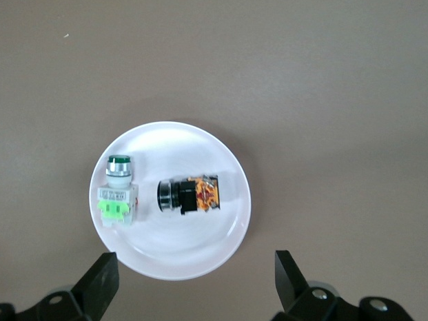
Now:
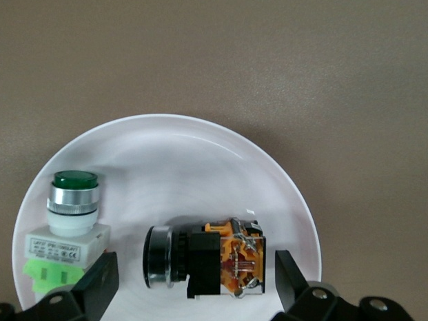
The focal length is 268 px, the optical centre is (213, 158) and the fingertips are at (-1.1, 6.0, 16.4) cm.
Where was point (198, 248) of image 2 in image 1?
[184, 189]
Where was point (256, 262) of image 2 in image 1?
[214, 193]
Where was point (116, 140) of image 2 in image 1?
[138, 137]
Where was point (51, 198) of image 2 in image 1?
[108, 168]
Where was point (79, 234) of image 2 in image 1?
[124, 187]
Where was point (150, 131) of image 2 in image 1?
[156, 131]
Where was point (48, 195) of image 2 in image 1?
[106, 167]
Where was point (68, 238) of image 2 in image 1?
[119, 188]
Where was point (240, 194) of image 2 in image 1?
[207, 161]
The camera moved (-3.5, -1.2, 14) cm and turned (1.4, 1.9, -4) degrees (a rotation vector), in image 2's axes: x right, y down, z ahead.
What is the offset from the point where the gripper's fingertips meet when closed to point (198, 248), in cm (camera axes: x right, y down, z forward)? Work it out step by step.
Match in image 1: (184, 189)
Lens distortion: small
Corrected for the turn = (184, 189) rotated by (-1.4, -1.9, 4) degrees = (173, 193)
Shift in y = 193 - 248 = -55 px
Pixels from centre = 193 - 158 = 35 px
Depth = (focal length · move down - pixels from centre · move ahead) / shift = (268 · (-1.2) - 35 · 14) / (-55) = (-321.6 - 490) / (-55) = -811.6 / (-55) = 14.8 cm
Right of the camera = (x - centre x) · depth / focal length = (198 - 213) · 14.8 / 268 = -0.8 cm
Down from the camera = (y - centre y) · depth / focal length = (248 - 158) · 14.8 / 268 = 5.0 cm
Offset = (right, down, depth) - fingertips = (-0.8, 5.0, 14.8) - (-1.1, 6.0, 16.4) = (0.3, -1.0, -1.6) cm
Would closing now pinch that exact spot? maybe
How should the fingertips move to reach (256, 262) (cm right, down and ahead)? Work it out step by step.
Match in image 1: (214, 193)
Lens distortion: small
Corrected for the turn = (214, 193) rotated by (-1.4, -1.9, 4) degrees = (202, 199)
Shift in y = 199 - 262 = -63 px
Pixels from centre = 199 - 158 = 41 px
Depth = (focal length · move down - pixels from centre · move ahead) / shift = (268 · (-1.2) - 41 · 14) / (-63) = (-321.6 - 574) / (-63) = -895.6 / (-63) = 14.2 cm
Right of the camera = (x - centre x) · depth / focal length = (256 - 213) · 14.2 / 268 = 2.3 cm
Down from the camera = (y - centre y) · depth / focal length = (262 - 158) · 14.2 / 268 = 5.5 cm
Offset = (right, down, depth) - fingertips = (2.3, 5.5, 14.2) - (-1.1, 6.0, 16.4) = (3.4, -0.5, -2.2) cm
Would closing now pinch that exact spot? maybe
